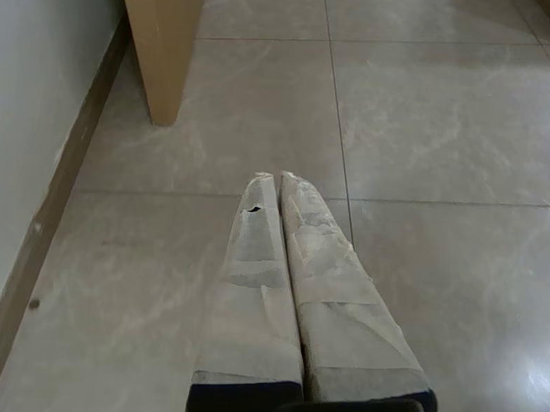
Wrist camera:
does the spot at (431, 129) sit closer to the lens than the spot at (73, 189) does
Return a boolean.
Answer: false
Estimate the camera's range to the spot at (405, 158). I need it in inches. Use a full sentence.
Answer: In camera coordinates, the spot at (405, 158) has a depth of 42.0 inches.
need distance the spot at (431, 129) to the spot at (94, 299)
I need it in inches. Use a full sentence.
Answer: Taking depth into account, the spot at (431, 129) and the spot at (94, 299) are 33.6 inches apart.
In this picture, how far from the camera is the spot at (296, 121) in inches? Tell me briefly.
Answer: The depth at the spot at (296, 121) is 44.5 inches.
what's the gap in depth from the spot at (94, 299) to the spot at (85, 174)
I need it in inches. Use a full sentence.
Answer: Taking the spot at (94, 299) as the reference, the spot at (85, 174) is farther away by 7.7 inches.
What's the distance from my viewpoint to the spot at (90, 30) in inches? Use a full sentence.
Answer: From the lens, the spot at (90, 30) is about 42.4 inches away.
